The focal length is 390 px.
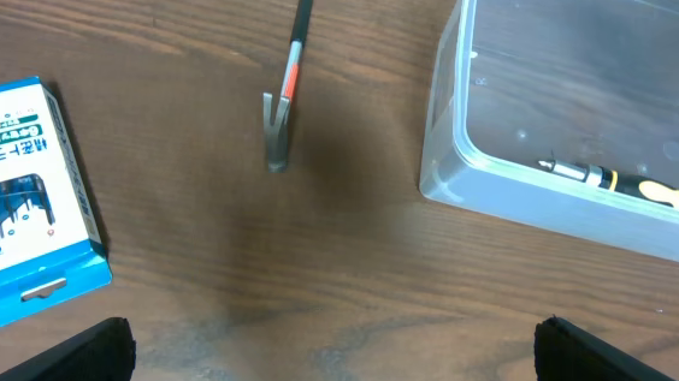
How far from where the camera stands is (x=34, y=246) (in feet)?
0.753

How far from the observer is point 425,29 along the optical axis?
35.8 centimetres

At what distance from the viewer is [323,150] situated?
0.303 m

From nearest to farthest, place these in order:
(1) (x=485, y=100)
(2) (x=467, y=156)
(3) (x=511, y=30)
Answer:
(2) (x=467, y=156)
(1) (x=485, y=100)
(3) (x=511, y=30)

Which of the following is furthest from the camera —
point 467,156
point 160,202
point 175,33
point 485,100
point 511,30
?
point 511,30

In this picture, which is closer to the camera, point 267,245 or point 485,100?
point 267,245

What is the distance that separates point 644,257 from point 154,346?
14.77 inches

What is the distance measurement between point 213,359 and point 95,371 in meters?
0.181

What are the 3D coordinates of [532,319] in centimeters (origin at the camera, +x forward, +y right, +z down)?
(28.2, 14.3, 9.5)

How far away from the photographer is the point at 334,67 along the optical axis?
329mm

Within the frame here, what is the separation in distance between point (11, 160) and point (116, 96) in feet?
0.262

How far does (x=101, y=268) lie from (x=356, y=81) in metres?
0.231

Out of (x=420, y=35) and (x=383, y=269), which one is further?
(x=420, y=35)

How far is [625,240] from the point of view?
29.6 centimetres

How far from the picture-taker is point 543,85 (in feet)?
1.167

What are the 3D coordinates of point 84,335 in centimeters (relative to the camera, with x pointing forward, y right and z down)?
(7.9, -5.2, 3.0)

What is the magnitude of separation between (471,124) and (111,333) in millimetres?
306

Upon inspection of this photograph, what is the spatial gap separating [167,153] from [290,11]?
163mm

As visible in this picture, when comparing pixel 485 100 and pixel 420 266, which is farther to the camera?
pixel 485 100

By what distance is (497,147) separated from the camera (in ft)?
1.070

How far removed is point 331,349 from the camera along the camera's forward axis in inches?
10.08

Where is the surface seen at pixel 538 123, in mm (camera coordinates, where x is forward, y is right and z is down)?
(341, 176, -60)

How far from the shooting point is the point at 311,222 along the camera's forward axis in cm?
28.2
